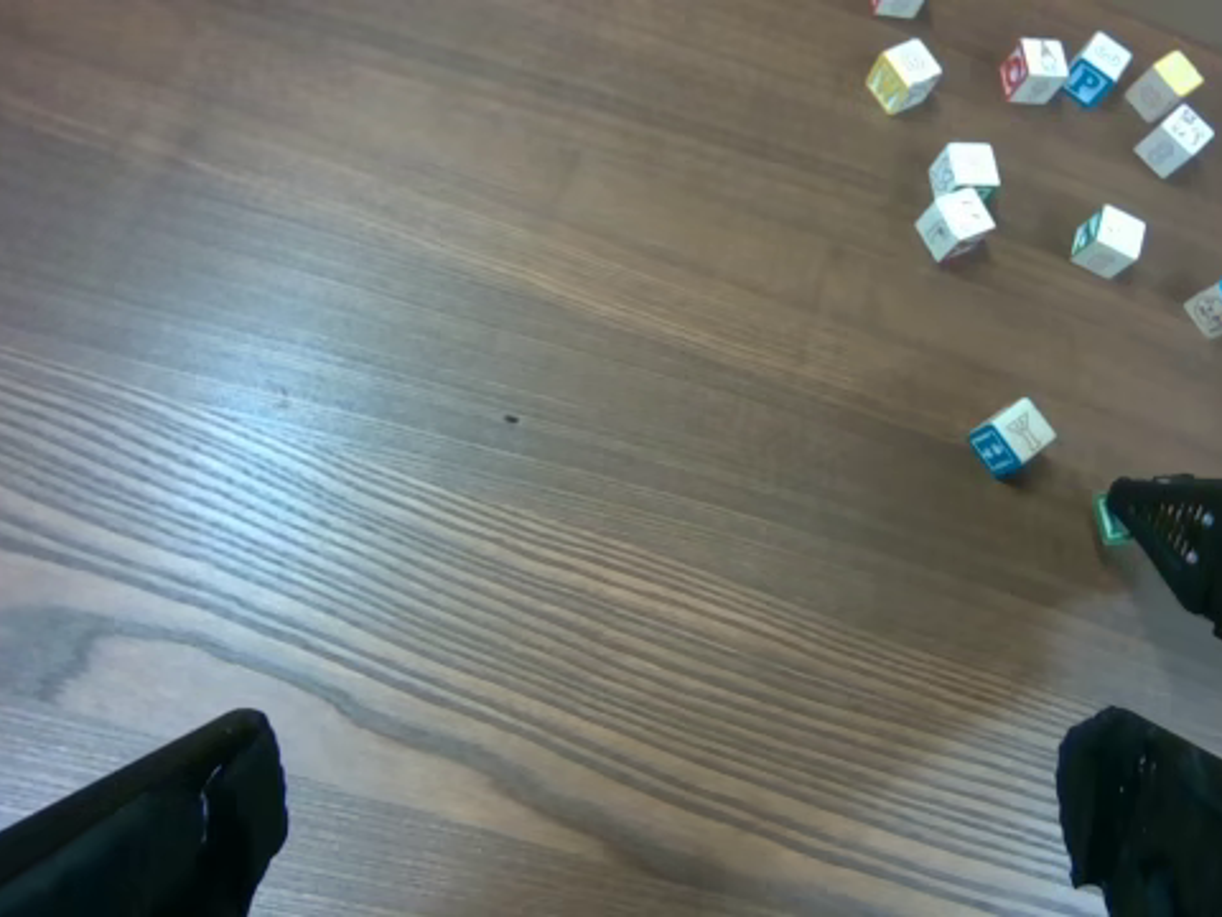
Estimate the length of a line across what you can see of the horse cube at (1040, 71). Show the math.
Real size ≈ 4.2 cm
Opposite edges: (1001, 71), (1067, 71)
Size in pixels = 1067 − 1001 = 66 px
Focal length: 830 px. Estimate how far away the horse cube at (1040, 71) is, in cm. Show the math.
Distance from the camera = focal length × real size / size in pixels = 830 × 4.2 / 66 = 52.8 cm
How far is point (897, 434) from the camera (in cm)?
48.3
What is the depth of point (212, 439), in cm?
41.4
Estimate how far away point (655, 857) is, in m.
0.397
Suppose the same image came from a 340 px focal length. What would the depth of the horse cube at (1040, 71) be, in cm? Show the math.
Distance from the camera = focal length × real size / size in pixels = 340 × 4.2 / 66 = 21.6 cm
